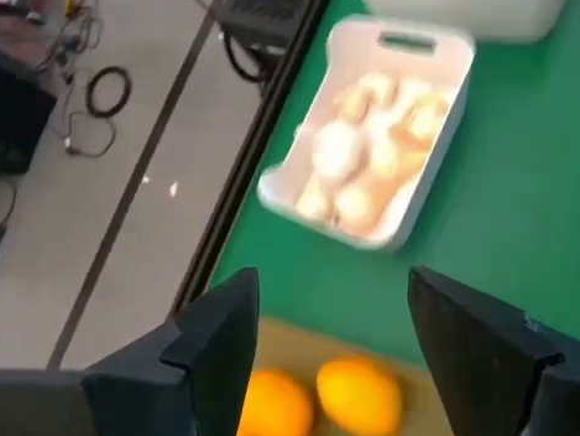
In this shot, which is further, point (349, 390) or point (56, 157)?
point (56, 157)

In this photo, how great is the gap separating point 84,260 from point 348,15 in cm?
167.6

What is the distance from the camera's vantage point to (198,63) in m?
1.788

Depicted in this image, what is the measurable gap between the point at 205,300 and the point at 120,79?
2.169m

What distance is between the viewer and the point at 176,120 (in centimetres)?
175.0

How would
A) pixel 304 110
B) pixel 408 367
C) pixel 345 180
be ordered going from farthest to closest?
pixel 304 110, pixel 345 180, pixel 408 367

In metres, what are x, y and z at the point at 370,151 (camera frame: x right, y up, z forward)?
(0.083, 0.068, 0.415)

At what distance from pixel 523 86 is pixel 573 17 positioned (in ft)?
0.256

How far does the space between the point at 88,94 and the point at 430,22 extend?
2063 millimetres

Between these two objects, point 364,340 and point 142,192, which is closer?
point 364,340

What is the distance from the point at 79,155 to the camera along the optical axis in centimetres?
195.7

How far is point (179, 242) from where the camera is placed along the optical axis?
5.185 feet

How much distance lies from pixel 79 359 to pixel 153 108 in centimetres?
112.6

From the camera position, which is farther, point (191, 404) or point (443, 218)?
point (443, 218)

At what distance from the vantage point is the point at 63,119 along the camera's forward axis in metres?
2.076

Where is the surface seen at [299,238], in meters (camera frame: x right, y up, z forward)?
(0.011, -0.022, 0.436)

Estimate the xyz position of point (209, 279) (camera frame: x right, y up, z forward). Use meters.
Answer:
(-0.094, -0.072, 0.470)

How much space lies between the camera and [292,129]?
0.474m

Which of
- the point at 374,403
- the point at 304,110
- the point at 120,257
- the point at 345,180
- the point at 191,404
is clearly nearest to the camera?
the point at 191,404

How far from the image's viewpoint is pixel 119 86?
1965 millimetres

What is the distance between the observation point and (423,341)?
95 mm

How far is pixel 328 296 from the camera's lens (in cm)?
40.8

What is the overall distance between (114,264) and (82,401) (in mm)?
1820
